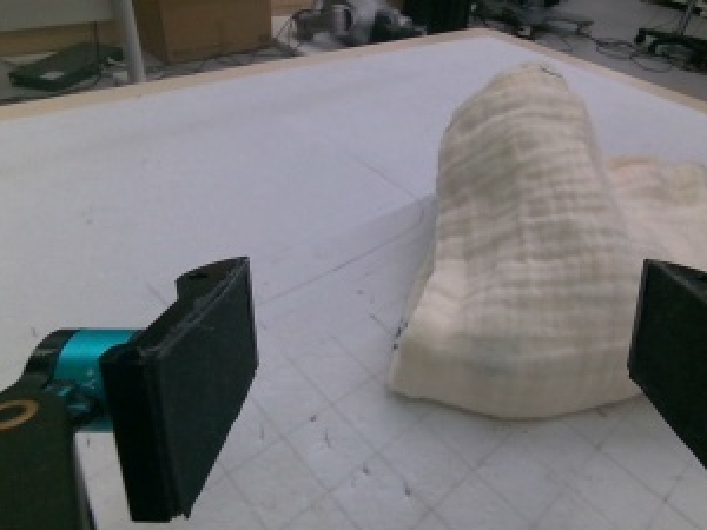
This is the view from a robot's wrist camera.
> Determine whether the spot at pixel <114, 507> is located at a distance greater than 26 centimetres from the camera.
No
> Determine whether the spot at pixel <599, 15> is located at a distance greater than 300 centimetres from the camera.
Yes
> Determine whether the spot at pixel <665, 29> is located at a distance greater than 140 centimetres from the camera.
Yes
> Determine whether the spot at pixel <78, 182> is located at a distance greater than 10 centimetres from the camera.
Yes
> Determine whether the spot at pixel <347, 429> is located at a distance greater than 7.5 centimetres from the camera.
Yes
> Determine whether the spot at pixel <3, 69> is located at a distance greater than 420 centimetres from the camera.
No
